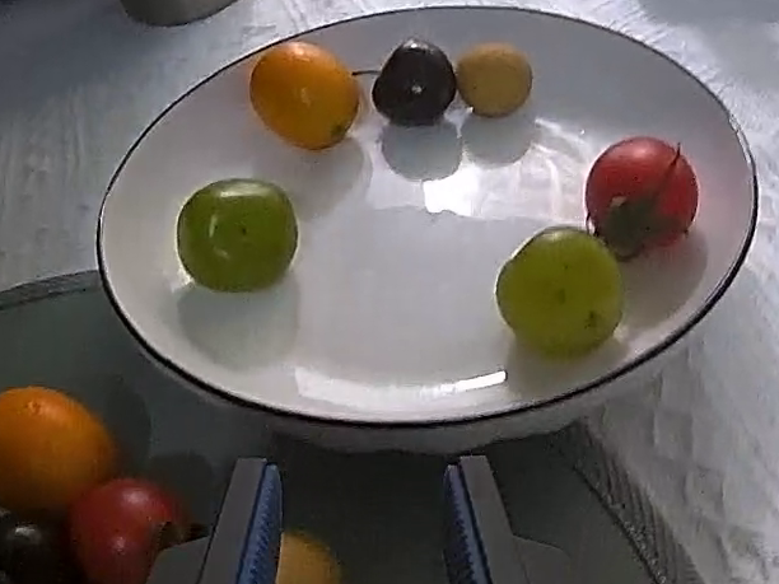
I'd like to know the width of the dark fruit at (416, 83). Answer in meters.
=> The real width of the dark fruit at (416, 83) is roughly 0.025 m.
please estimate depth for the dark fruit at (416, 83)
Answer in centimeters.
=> Looking through the camera, the dark fruit at (416, 83) is about 24.3 cm away.
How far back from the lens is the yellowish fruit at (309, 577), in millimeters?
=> From where the picture was taken, the yellowish fruit at (309, 577) is about 139 mm away.
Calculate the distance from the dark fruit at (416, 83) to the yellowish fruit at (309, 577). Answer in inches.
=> The distance from the dark fruit at (416, 83) to the yellowish fruit at (309, 577) is 6.3 in.
